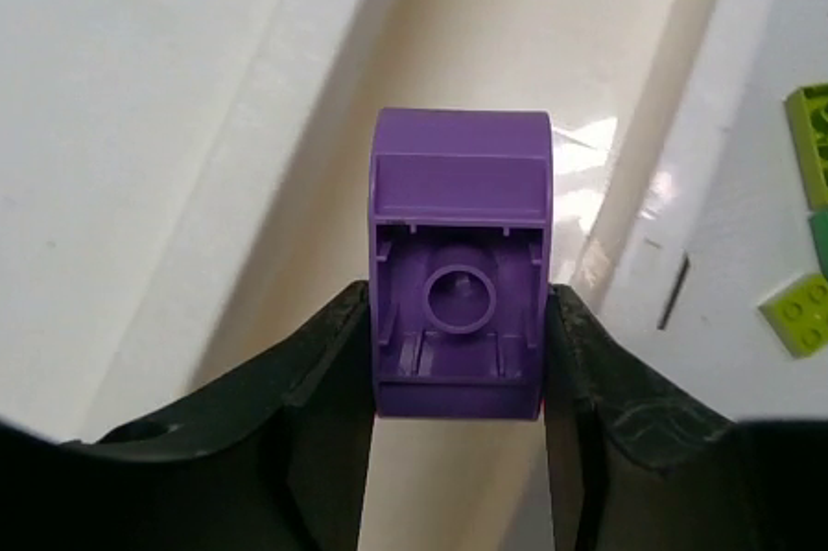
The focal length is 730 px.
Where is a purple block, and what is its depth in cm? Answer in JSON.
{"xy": [458, 175], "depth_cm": 12.8}
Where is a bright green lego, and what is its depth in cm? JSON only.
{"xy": [827, 115], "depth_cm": 38.7}
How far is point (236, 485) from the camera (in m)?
0.064
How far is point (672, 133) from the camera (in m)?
0.166
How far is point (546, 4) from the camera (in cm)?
23.8
